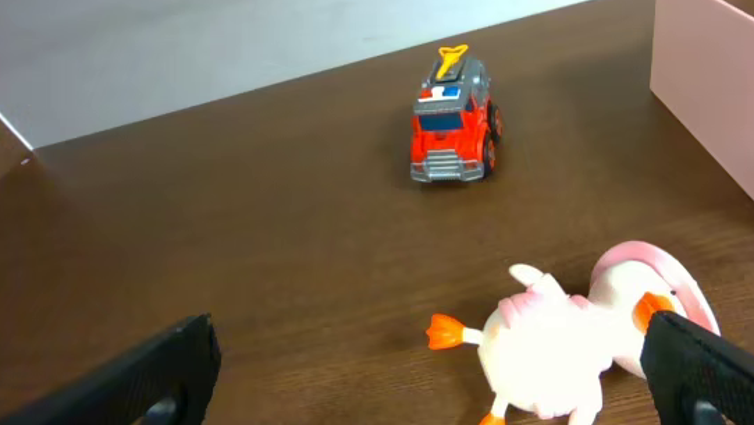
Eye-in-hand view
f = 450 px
Input: If this photo were turned upside down, which would then appear lower in it: the red toy fire truck or the pink-and-white duck toy?
A: the pink-and-white duck toy
B: the red toy fire truck
Output: B
Input: If the red toy fire truck and the pink-and-white duck toy were towed in a line straight toward the camera, would the pink-and-white duck toy be in front?
A: yes
B: no
Output: A
Input: If a horizontal line swept down the image from its top edge, which would it touch first, the pink-and-white duck toy or the red toy fire truck?
A: the red toy fire truck
B: the pink-and-white duck toy
Output: A
Input: Panning which way, right or left, would be sensible if you want the pink-and-white duck toy centred in the shot?
A: right
B: left
Output: A
Input: Would you disagree or agree that, from the camera's view, the pink-and-white duck toy is not on the gripper's right?
A: disagree
B: agree
Output: A
